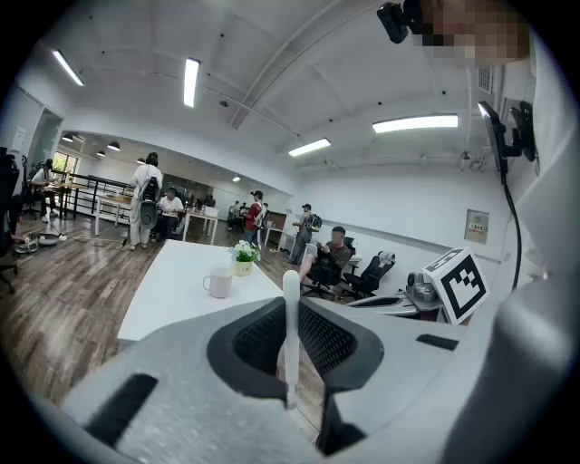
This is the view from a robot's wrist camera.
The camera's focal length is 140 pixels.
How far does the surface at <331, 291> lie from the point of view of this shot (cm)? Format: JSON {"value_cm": 246.5}
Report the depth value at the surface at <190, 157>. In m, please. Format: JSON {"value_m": 2.827}
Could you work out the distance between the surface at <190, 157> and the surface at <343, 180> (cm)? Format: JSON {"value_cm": 416.9}
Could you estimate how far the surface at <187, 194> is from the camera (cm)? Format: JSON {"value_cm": 447.8}
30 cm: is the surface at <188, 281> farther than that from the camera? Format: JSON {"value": true}
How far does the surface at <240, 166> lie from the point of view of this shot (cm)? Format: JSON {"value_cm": 362.3}
